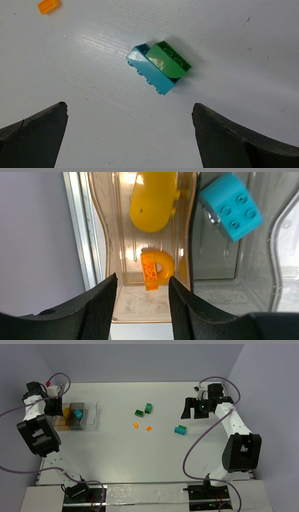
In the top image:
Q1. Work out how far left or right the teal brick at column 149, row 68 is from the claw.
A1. It comes to 0.019 metres right.

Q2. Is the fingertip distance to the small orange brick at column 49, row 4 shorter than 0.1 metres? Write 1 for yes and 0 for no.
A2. 0

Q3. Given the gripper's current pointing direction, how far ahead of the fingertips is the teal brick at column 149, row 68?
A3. Roughly 0.090 metres.

